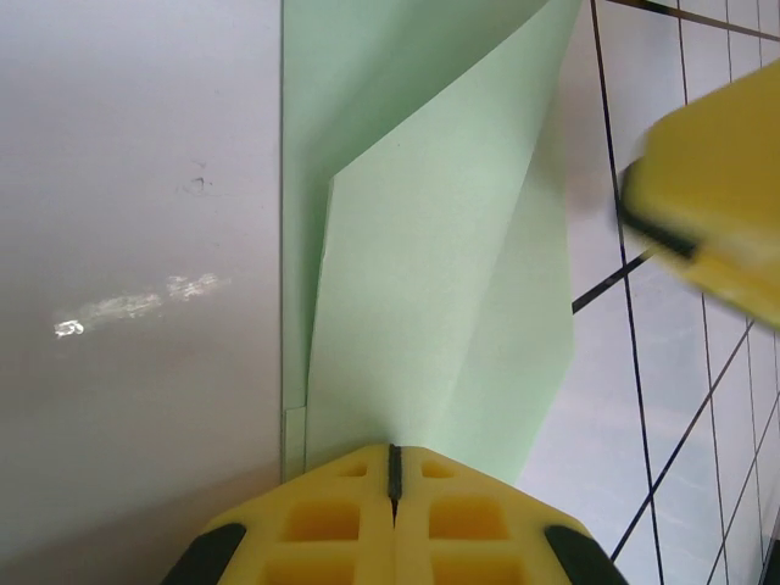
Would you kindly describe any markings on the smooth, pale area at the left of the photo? It has a bright, streaky patch of reflected light and a small dark scuff above it.
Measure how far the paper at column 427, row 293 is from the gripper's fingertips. 0.036 m
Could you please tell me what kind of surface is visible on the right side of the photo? A pale surface with dark grid lines.
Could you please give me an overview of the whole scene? A pale green, folded sheet that looks like paper or card runs through the middle, beside a smooth, pale surface on the left. Yellow gripper fingers with dark parts reach in at the bottom edge. Another yellow object with a dark part appears blurred at the right, in front of a pale area crossed by dark lines.
